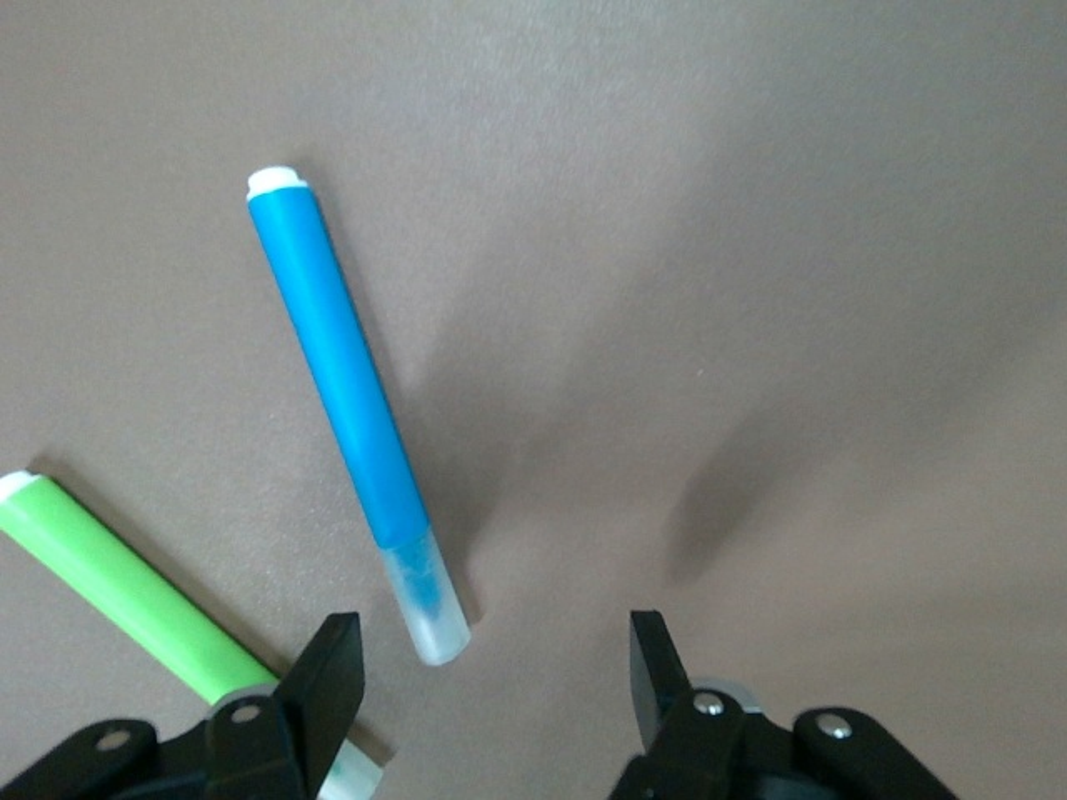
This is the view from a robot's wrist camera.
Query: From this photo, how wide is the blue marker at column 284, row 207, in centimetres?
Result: Probably around 1.4 cm.
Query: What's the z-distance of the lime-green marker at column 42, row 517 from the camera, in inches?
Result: The depth is 6.5 in.
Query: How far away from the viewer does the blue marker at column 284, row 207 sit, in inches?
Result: It's 5.9 in away.
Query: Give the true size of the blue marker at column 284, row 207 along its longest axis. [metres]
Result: My estimate is 0.132 m.
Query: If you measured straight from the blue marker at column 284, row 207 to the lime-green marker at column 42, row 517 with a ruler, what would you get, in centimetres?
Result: About 10.3 cm, straight-line.
